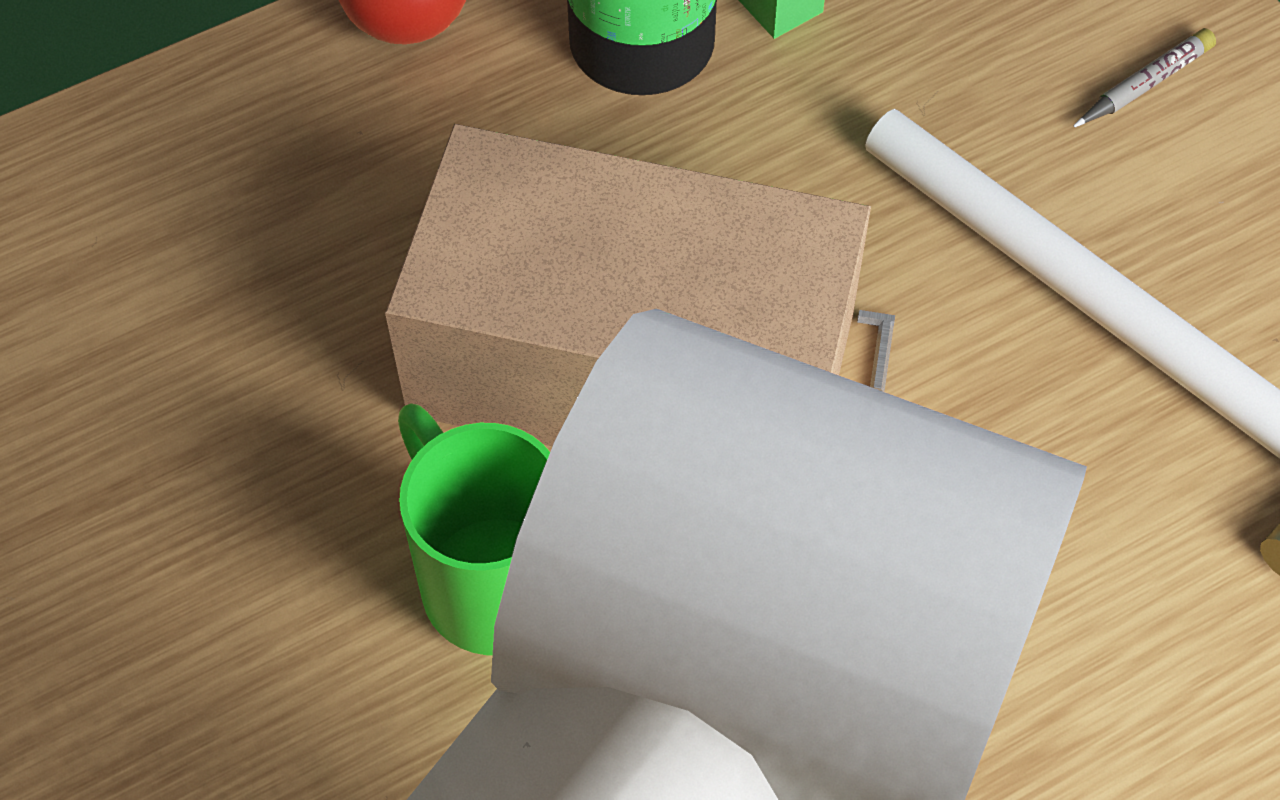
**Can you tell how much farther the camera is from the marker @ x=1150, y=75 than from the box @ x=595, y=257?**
Approximately 0.149m

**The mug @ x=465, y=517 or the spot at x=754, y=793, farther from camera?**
The mug @ x=465, y=517

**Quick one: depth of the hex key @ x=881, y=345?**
Approximately 0.942m

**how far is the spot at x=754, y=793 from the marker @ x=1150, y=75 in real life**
Approximately 0.726m

